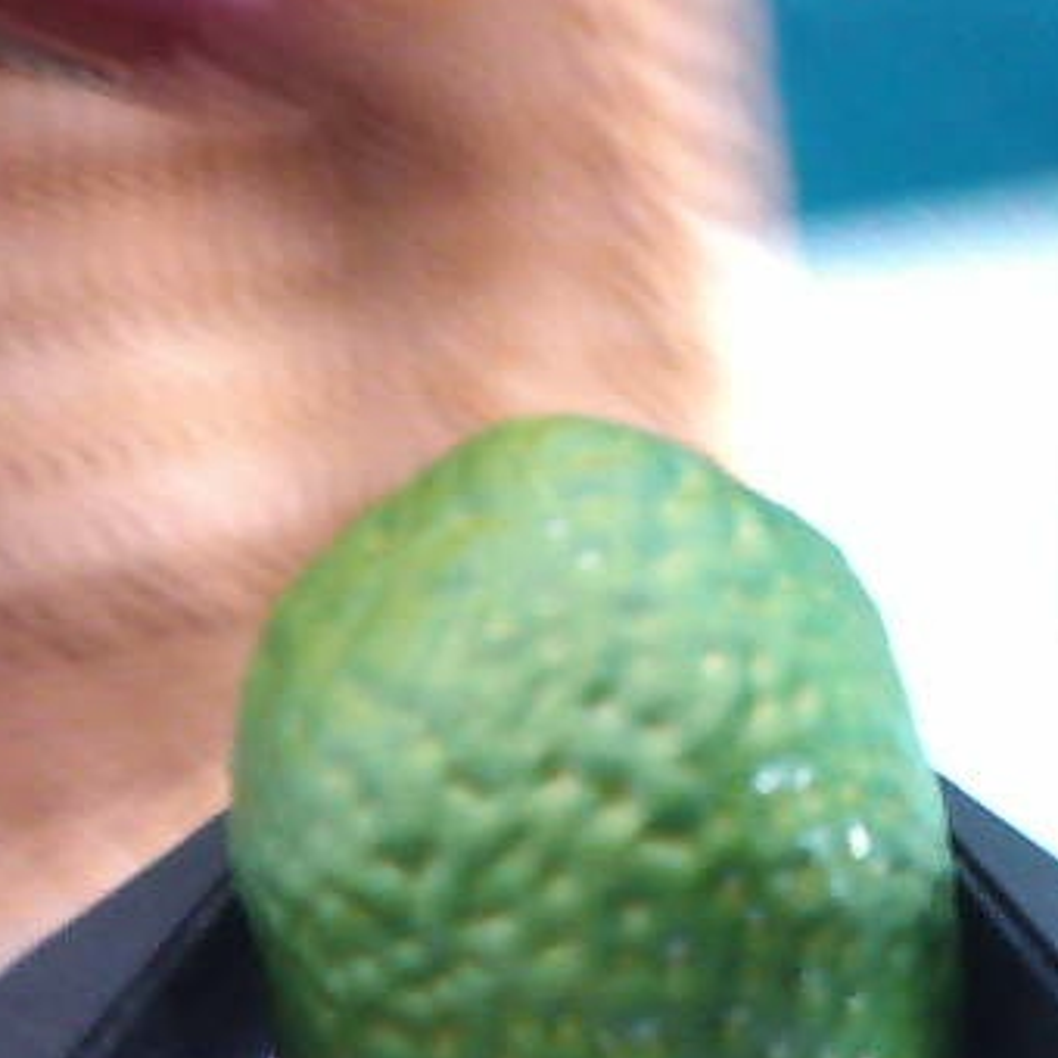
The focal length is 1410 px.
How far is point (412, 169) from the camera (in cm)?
24.2
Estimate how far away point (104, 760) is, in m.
0.219
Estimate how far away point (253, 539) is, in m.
0.239
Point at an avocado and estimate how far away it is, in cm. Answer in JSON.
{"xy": [599, 844], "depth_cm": 8.6}
